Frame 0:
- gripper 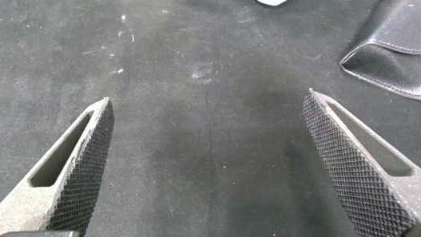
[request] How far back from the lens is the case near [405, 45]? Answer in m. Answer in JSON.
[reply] {"estimate_m": 0.211}
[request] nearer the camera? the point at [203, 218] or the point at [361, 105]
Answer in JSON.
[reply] {"estimate": "point at [203, 218]"}
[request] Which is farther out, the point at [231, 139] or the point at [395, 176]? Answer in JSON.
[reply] {"estimate": "point at [231, 139]"}
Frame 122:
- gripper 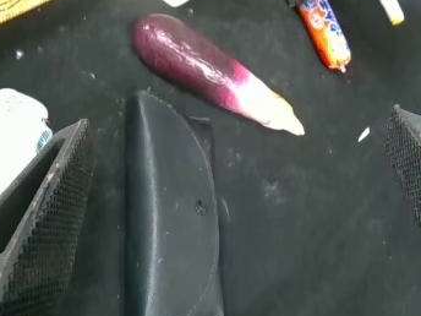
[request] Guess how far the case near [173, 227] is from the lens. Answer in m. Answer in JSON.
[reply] {"estimate_m": 0.262}
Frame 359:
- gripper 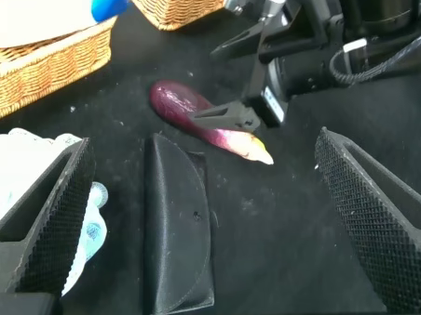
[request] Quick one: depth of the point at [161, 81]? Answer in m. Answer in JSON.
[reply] {"estimate_m": 0.350}
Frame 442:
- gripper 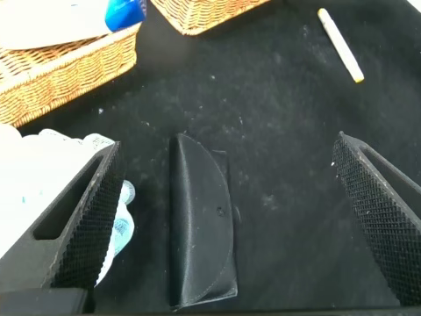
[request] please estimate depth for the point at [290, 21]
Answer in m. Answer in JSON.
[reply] {"estimate_m": 0.496}
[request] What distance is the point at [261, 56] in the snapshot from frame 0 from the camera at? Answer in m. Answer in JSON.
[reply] {"estimate_m": 0.237}
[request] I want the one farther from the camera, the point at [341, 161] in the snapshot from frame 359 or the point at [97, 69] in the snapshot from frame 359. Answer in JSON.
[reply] {"estimate": "point at [97, 69] in the snapshot from frame 359"}
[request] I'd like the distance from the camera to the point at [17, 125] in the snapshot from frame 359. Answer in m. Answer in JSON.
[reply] {"estimate_m": 0.296}
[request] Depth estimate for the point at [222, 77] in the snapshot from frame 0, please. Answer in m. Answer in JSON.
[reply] {"estimate_m": 0.225}
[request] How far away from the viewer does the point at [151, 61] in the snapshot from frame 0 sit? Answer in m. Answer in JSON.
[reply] {"estimate_m": 0.227}
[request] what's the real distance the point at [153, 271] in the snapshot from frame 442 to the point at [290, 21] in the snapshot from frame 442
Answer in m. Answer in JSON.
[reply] {"estimate_m": 0.457}
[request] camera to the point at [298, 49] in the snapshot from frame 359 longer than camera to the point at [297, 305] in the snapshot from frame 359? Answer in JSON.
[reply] {"estimate": false}
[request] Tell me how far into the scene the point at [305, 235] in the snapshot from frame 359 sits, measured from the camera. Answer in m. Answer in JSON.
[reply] {"estimate_m": 0.367}
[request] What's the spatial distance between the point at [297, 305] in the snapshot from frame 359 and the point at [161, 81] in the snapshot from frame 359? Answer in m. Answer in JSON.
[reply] {"estimate_m": 0.290}
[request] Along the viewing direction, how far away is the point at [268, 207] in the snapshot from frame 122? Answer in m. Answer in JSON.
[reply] {"estimate_m": 0.331}
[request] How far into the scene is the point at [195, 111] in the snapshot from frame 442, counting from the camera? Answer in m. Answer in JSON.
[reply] {"estimate_m": 0.370}
